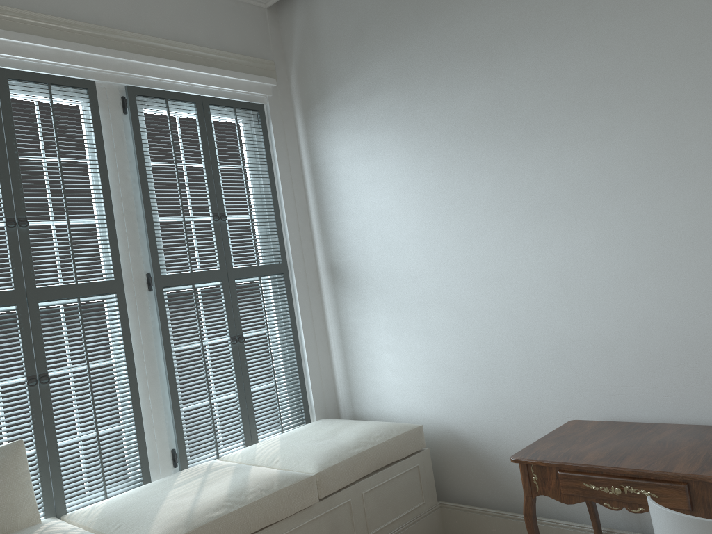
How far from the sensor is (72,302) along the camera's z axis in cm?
274

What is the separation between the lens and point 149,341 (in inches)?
120

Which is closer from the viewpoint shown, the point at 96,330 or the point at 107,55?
the point at 96,330

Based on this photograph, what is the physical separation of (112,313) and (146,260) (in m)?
0.33

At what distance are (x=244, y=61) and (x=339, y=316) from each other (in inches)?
63.6

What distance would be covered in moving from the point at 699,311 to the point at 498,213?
3.14 ft

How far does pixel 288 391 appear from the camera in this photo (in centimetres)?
355

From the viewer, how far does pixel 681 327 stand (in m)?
2.43

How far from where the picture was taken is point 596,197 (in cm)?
262

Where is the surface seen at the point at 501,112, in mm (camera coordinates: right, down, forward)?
(683, -722, 2889)

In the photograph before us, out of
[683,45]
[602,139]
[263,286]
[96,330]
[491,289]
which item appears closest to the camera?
[683,45]

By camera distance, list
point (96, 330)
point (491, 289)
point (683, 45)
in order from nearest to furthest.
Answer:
1. point (683, 45)
2. point (96, 330)
3. point (491, 289)

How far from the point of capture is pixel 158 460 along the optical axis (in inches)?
118

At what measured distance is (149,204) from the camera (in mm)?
3076

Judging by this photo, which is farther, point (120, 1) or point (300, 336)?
point (300, 336)

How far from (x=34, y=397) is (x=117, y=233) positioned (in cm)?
84

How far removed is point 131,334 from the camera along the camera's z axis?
2980mm

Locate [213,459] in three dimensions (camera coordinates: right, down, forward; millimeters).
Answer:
(-728, 983, 3141)

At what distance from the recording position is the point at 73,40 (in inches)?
115

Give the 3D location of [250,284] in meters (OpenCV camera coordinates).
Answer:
(-0.59, 0.10, 3.45)

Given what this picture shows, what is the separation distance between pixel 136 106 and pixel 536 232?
2.05 metres

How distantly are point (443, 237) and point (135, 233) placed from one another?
1.55 meters

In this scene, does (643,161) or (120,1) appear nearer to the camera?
(643,161)
